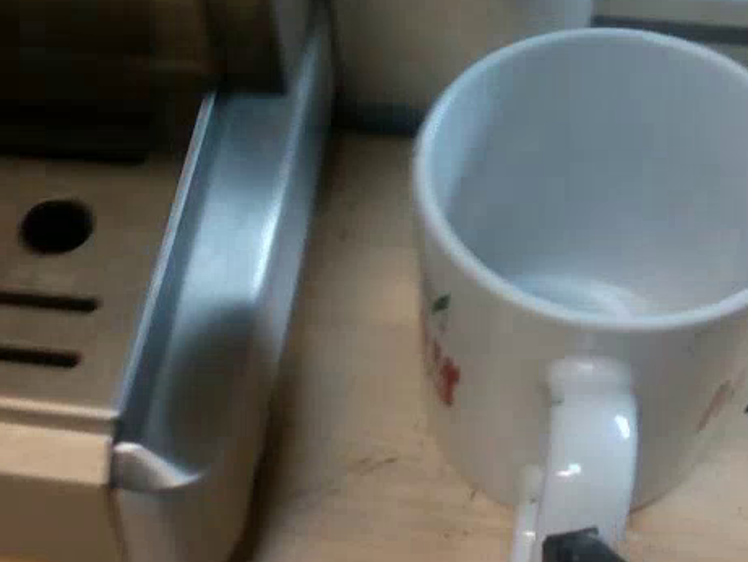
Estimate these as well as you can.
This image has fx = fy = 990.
Q: real length of the white mug? Measure in inches.
A: 4.7 inches
Q: How far away does the white mug sit from the point where this was shot? Measure in inches.
A: 10.7 inches
